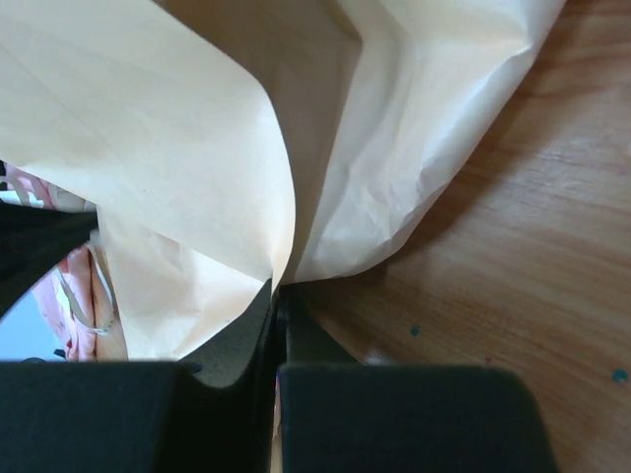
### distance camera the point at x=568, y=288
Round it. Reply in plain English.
In camera coordinates, the point at x=568, y=288 has a depth of 8 cm.

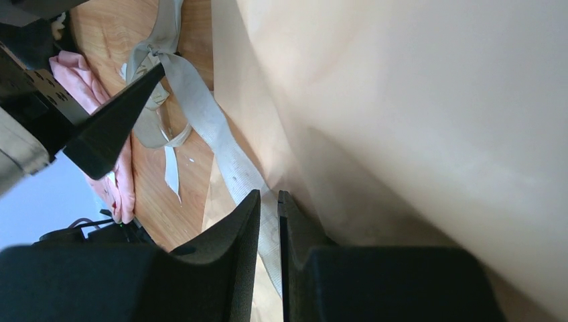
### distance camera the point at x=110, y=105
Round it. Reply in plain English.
In camera coordinates, the point at x=110, y=105 has a depth of 16 cm.

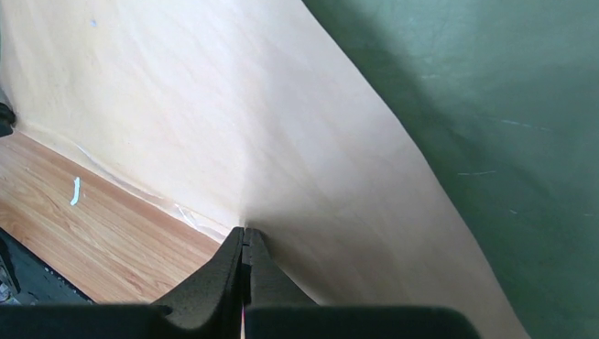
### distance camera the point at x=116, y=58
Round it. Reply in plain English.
In camera coordinates, the point at x=116, y=58 has a depth of 15 cm.

